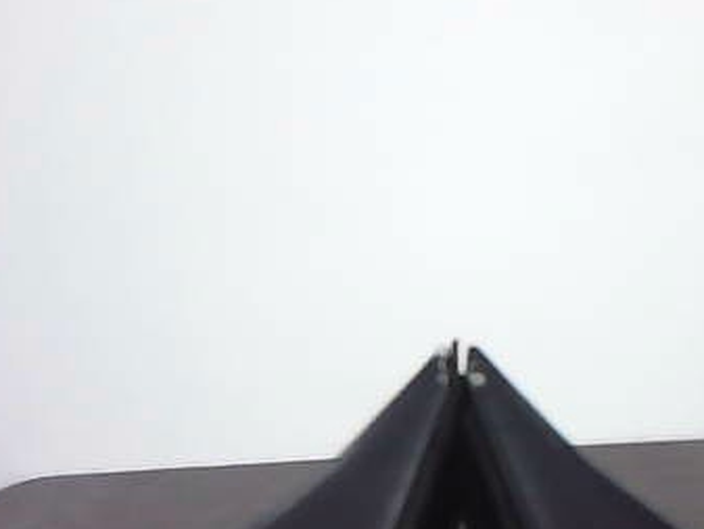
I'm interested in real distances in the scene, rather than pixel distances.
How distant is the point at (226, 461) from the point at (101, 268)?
0.193 m

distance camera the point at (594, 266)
0.784 m

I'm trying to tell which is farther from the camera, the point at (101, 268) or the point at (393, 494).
The point at (101, 268)

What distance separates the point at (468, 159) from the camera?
0.774 m

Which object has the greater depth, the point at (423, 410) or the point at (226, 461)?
The point at (226, 461)

